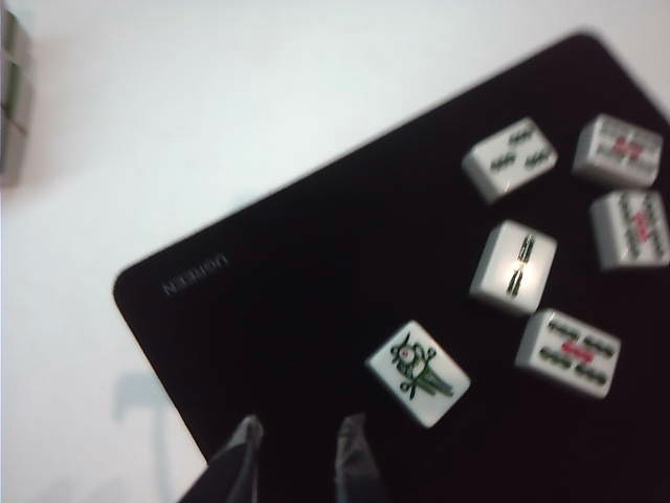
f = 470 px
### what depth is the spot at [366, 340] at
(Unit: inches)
10.1

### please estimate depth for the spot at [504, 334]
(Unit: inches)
10.5

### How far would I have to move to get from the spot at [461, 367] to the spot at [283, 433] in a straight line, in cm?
10.0

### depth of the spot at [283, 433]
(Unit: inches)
9.4

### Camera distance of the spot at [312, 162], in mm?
285

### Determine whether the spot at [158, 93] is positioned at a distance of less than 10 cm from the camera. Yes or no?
no

